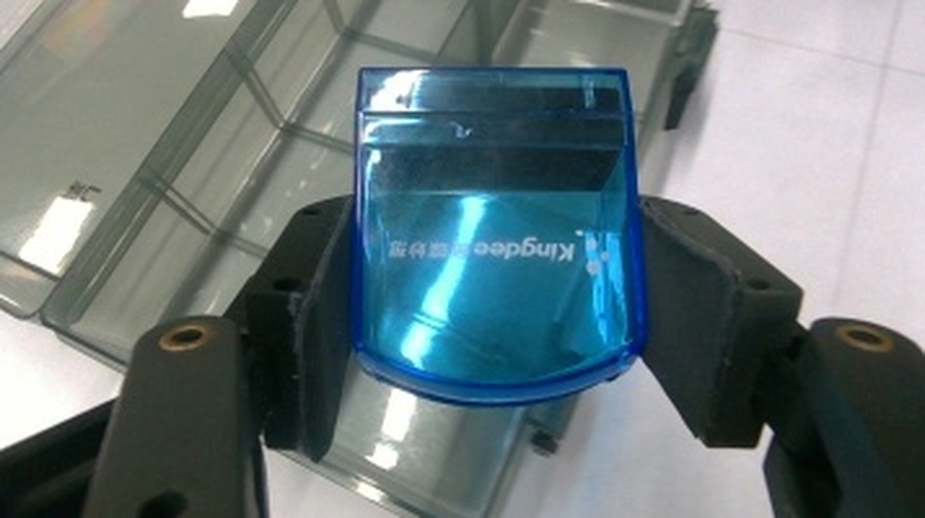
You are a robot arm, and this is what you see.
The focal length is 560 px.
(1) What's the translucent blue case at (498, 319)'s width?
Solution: 51 millimeters.
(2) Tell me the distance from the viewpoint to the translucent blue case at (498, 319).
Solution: 97 millimeters.
